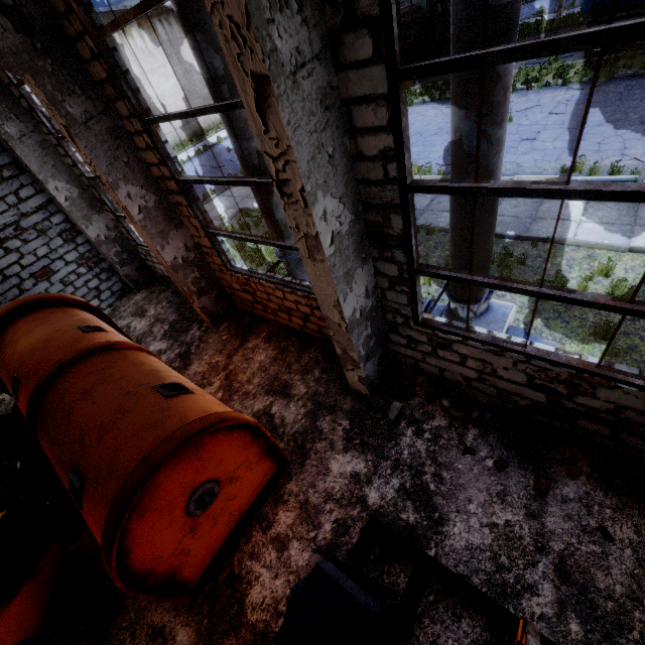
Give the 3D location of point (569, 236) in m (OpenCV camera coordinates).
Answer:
(5.85, -2.04, 7.62)

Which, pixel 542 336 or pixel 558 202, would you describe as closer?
pixel 542 336

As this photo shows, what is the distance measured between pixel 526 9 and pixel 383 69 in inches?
1619

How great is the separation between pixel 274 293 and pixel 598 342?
6.03m

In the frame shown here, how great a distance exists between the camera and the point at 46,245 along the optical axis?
8.84 metres

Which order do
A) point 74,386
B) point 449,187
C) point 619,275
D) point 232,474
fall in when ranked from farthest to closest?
point 619,275, point 74,386, point 232,474, point 449,187

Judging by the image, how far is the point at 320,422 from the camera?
5527 millimetres

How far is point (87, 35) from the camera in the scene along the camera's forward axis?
4504mm

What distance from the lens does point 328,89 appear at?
2885 millimetres

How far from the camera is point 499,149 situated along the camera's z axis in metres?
3.59

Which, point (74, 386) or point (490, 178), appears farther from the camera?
point (74, 386)

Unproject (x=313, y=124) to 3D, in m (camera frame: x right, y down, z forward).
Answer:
(-0.08, -1.76, 2.87)

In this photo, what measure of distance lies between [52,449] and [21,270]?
6.86 m

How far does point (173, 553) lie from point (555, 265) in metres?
8.75

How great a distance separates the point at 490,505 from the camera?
13.3 feet

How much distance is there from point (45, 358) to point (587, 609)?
311 inches

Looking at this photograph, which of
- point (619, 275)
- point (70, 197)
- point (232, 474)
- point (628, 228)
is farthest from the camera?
point (70, 197)

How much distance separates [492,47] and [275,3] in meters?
1.56

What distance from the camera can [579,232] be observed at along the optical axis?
773 centimetres

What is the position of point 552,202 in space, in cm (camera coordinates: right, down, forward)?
(629, -329, 880)

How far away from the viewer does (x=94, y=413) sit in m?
4.12

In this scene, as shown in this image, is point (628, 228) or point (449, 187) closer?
point (449, 187)

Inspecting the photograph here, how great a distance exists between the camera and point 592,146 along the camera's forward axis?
10219 mm
